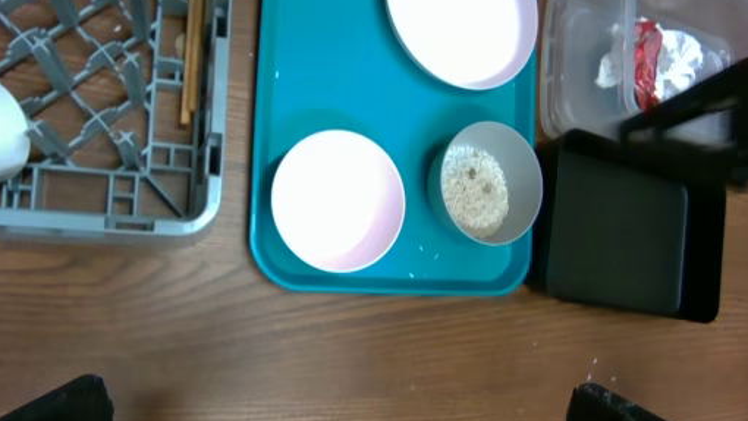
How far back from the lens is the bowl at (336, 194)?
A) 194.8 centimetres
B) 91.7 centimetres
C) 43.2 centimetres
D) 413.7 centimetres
C)
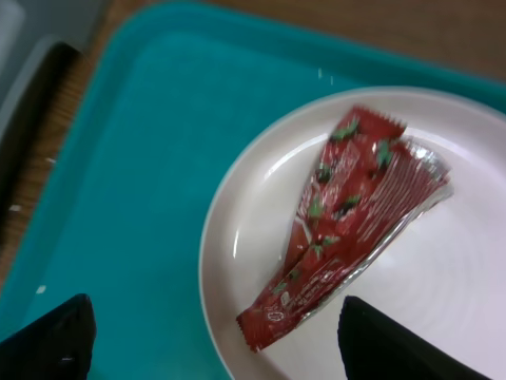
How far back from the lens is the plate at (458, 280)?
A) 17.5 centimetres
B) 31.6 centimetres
A)
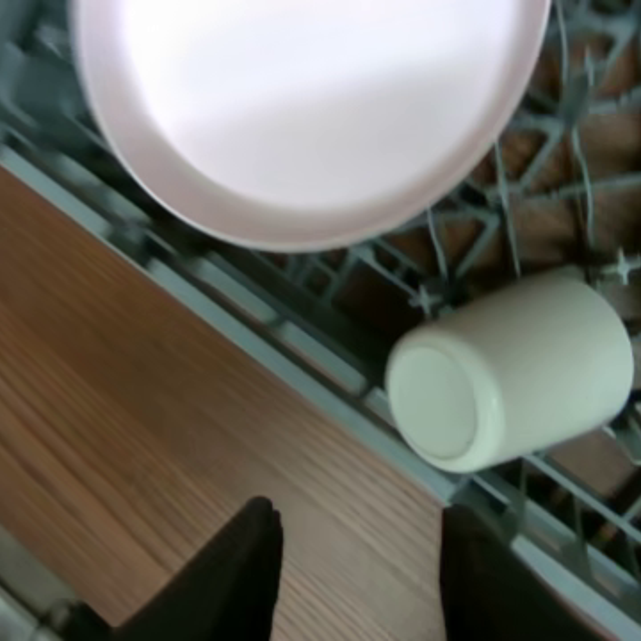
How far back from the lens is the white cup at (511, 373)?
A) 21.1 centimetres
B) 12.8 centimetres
A)
